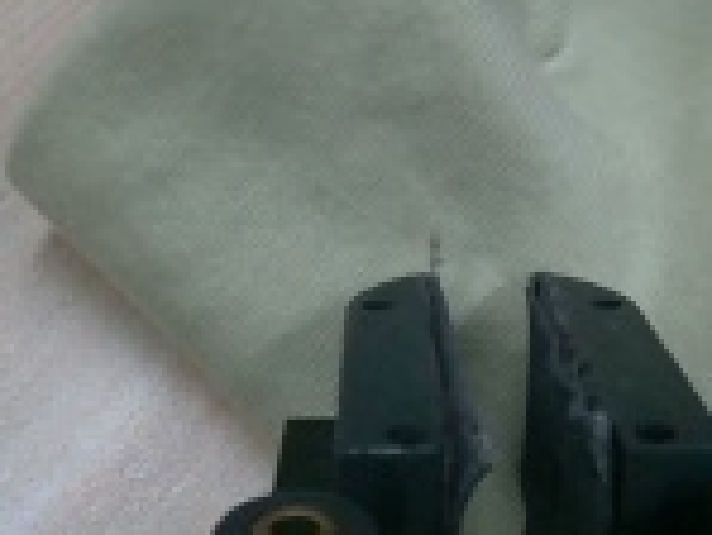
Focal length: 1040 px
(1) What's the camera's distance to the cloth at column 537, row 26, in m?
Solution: 0.128 meters.
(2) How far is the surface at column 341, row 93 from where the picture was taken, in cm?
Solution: 11.3 centimeters.
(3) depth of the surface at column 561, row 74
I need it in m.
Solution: 0.126 meters.
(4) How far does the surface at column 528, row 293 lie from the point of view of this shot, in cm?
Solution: 10.0 centimeters.
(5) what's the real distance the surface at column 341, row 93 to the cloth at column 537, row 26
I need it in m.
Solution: 0.030 meters.
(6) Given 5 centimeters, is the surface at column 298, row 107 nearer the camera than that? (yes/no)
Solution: No.
